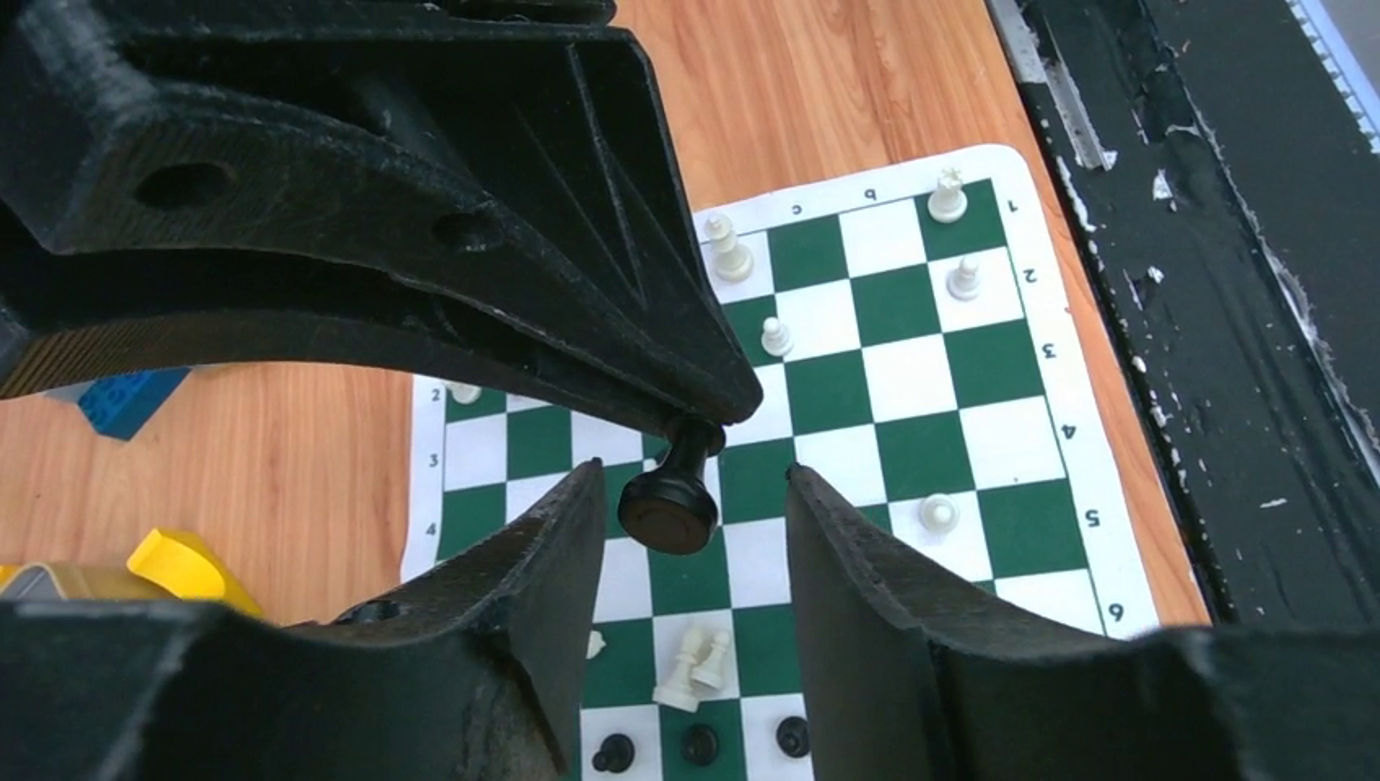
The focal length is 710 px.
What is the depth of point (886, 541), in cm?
10.3
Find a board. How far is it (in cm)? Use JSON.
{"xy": [926, 389], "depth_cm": 31.8}
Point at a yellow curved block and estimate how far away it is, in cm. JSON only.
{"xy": [174, 560], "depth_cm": 38.0}
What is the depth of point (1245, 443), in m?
0.280
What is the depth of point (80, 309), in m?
0.079
